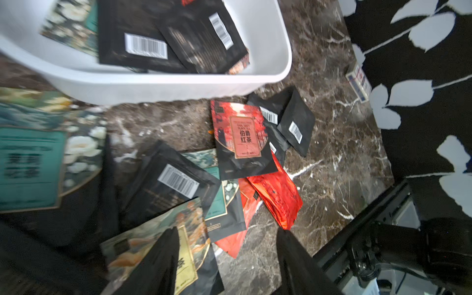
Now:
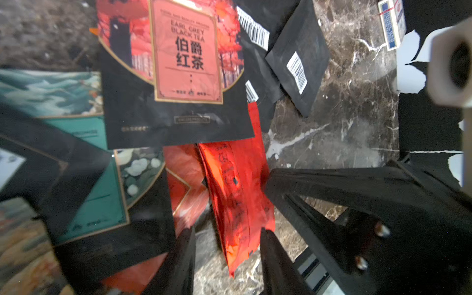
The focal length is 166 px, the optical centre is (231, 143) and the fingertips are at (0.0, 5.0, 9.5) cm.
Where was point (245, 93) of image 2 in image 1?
[270, 149]
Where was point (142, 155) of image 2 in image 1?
[230, 182]
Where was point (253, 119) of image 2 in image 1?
[275, 161]
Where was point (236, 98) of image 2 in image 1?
[266, 152]
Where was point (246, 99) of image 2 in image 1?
[271, 151]
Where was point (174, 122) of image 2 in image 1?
[242, 167]
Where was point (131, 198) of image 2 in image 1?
[227, 201]
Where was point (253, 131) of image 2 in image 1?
[277, 168]
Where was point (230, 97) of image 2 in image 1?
[263, 152]
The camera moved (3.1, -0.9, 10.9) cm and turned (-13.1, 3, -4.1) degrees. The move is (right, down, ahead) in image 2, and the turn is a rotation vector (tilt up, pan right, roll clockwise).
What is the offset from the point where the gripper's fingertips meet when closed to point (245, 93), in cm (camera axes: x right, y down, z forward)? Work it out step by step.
In image 1: (270, 149)
Lens distortion: small, but non-square pixels can throw off triangulation
Estimated depth ~ 11.2 cm
Right of the camera ~ 0.9 cm
Down from the camera ~ -3.1 cm
Offset = (right, down, depth) - fingertips = (0.9, -3.1, 11.2) - (0.0, 5.0, 9.5) = (0.9, -8.1, 1.7) cm
Between the fingers? no
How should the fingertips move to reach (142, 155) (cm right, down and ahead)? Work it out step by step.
In image 1: (230, 182)
Lens distortion: small
Without the rotation = (230, 182) rotated by (13.1, -3, 4.1) degrees = (220, 143)
Disparity in x = 220 - 142 = 78 px
Pixels from centre = 220 - 231 = -11 px
Depth = (focal length * move right - pixels from centre * move ahead) / disparity = (166 * 3.1 - (-11) * 10.9) / 78 = (514.6 - (-119.9)) / 78 = 634.5 / 78 = 8.1 cm
Right of the camera = (x - centre x) * depth / focal length = (142 - 231) * 8.1 / 166 = -4.3 cm
Down from the camera = (y - centre y) * depth / focal length = (155 - 143) * 8.1 / 166 = 0.6 cm
Offset = (right, down, depth) - fingertips = (-4.3, 0.6, 8.1) - (0.0, 5.0, 9.5) = (-4.3, -4.4, -1.4) cm
Between the fingers? no
